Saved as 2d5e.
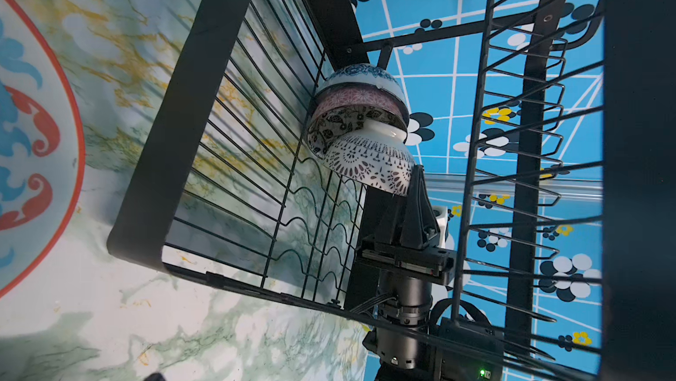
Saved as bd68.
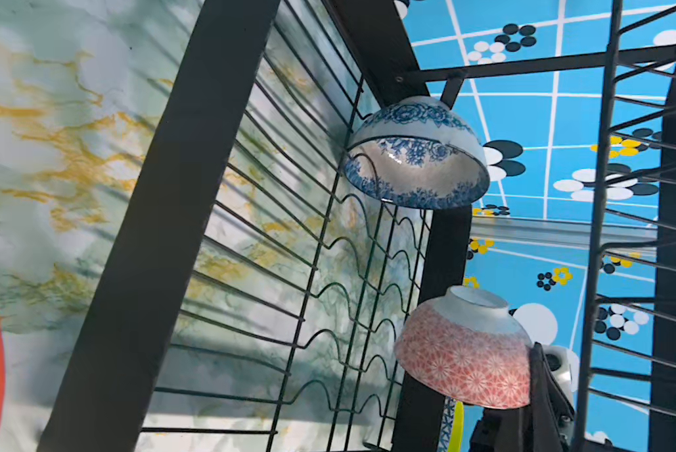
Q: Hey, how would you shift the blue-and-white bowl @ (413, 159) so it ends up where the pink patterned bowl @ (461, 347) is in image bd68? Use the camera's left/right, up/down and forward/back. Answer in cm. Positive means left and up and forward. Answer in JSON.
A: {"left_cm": -2.7, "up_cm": -14.0, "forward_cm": -4.6}
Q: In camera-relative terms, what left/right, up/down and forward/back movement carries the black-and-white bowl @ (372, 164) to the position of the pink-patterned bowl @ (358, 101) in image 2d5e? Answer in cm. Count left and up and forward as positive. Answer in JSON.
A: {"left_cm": 1.4, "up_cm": 6.3, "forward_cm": 0.5}
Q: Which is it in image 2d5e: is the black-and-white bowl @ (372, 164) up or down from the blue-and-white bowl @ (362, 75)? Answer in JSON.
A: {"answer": "down"}
